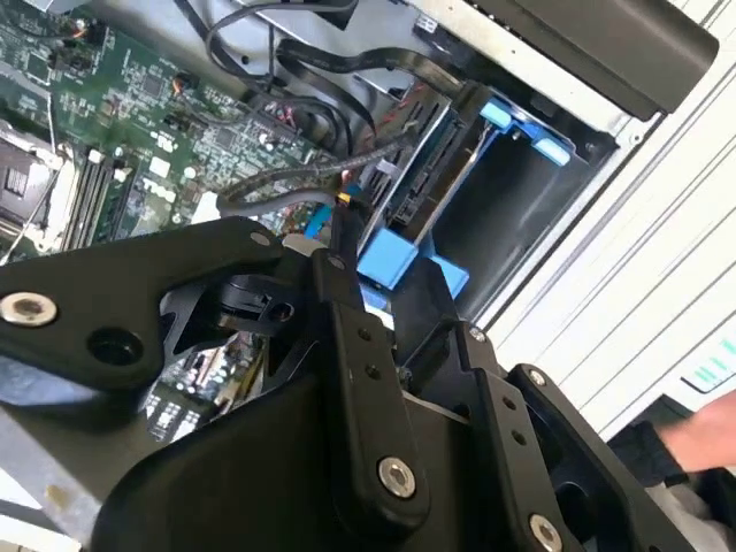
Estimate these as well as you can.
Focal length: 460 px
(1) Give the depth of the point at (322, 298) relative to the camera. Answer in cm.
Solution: Close to 10.4 centimetres.
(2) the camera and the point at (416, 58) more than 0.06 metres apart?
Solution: yep
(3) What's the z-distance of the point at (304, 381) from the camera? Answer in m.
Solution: About 0.084 metres.
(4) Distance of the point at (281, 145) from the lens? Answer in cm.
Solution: Estimated at 33.4 centimetres.
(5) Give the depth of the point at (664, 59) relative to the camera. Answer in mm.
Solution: 166 millimetres or so.
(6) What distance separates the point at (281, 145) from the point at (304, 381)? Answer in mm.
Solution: That's roughly 280 millimetres.
